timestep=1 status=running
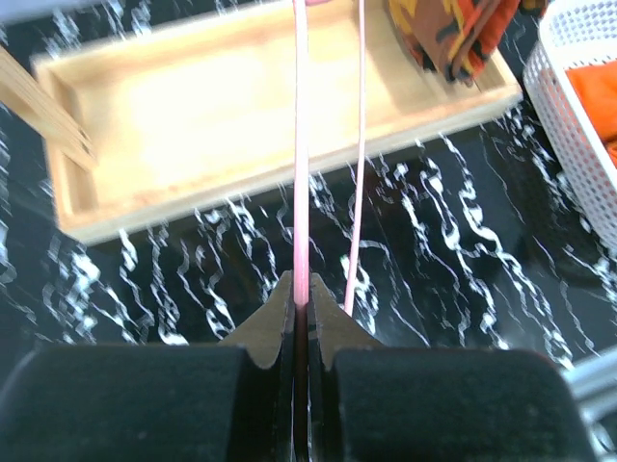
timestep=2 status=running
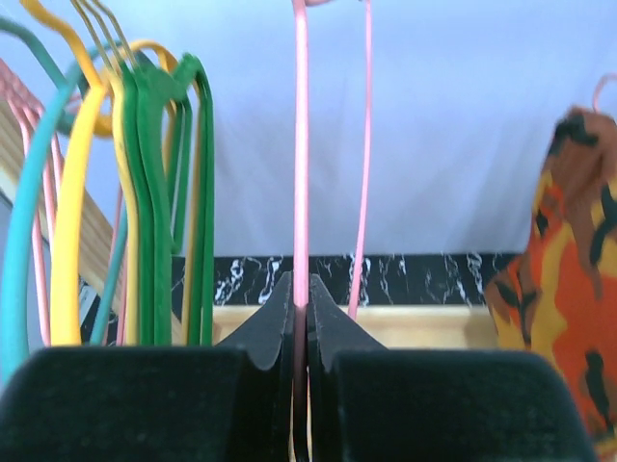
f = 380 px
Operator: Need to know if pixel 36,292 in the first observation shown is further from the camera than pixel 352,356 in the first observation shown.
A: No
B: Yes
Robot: B
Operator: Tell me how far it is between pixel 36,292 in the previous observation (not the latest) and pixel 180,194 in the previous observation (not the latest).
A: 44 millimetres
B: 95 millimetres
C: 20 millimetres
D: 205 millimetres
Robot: D
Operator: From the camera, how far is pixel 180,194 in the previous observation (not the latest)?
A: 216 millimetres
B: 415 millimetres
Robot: B
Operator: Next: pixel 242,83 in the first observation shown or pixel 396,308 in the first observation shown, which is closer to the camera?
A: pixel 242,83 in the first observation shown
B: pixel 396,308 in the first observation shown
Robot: B
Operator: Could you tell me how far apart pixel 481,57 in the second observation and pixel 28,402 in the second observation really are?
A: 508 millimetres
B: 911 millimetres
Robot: A
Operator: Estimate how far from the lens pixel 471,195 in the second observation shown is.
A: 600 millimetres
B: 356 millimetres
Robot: A
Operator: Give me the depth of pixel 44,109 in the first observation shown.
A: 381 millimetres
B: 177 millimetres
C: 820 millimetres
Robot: A
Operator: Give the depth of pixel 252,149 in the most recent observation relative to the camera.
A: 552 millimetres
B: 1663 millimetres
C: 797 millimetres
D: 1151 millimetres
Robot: A
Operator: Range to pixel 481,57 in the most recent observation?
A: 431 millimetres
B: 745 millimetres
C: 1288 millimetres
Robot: A
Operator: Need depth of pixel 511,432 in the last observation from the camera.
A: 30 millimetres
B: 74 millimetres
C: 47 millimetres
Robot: A
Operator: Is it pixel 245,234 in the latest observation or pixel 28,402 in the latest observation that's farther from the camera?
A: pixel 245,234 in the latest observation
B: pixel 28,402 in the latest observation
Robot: A
